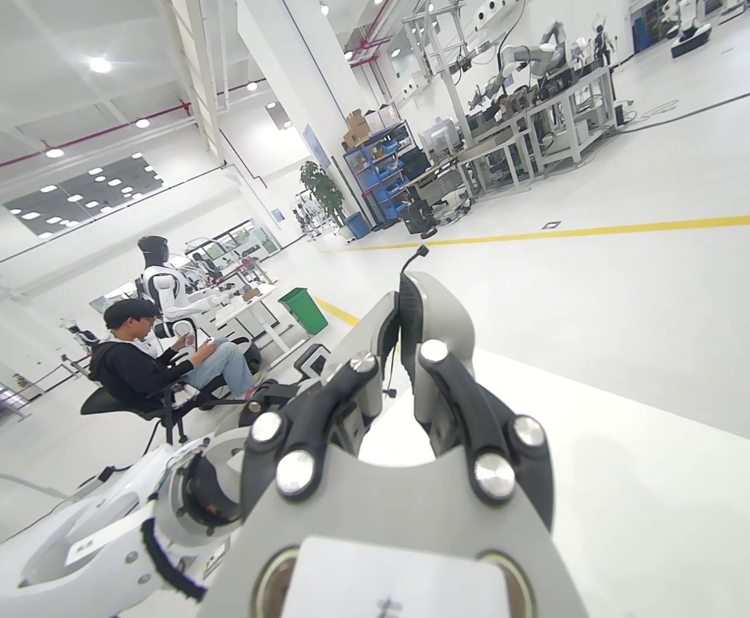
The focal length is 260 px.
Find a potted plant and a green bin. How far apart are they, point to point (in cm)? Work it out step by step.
Potted plant: pixel (316, 181), depth ~ 537.7 cm
Green bin: pixel (297, 301), depth ~ 249.6 cm
Gap in the image plane ~ 246.0 cm
Depth gap = 537.7 - 249.6 = 288.1 cm
Total distance = sqrt(gap in the image plane**2 + depth gap**2) = sqrt(246.0**2 + 288.1**2) = 378.8 cm
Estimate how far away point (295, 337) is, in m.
2.791
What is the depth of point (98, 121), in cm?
514.1
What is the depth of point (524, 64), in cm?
297.6
